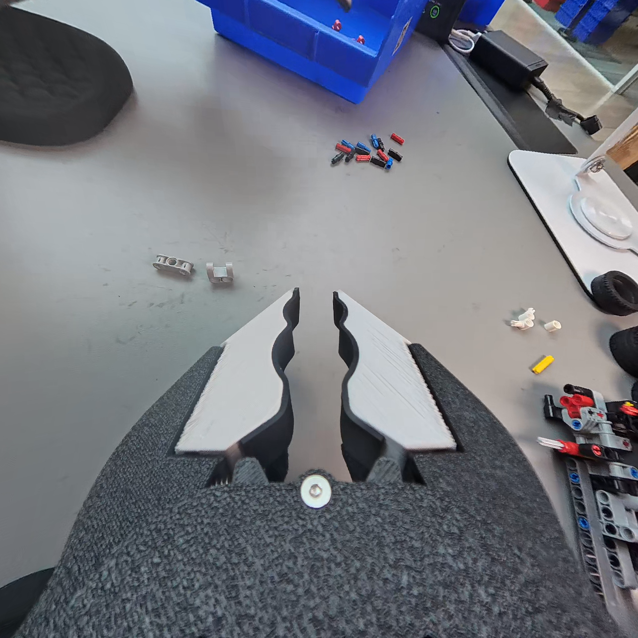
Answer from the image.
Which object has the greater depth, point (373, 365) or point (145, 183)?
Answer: Point (145, 183).
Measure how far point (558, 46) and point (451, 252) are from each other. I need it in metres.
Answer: 4.567 m.
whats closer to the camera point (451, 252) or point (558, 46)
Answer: Point (451, 252).
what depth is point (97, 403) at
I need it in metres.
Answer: 0.141 m.
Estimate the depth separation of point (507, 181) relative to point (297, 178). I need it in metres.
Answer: 0.070 m.
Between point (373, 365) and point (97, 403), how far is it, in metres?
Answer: 0.148 m.
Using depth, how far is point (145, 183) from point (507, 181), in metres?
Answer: 0.373 m.
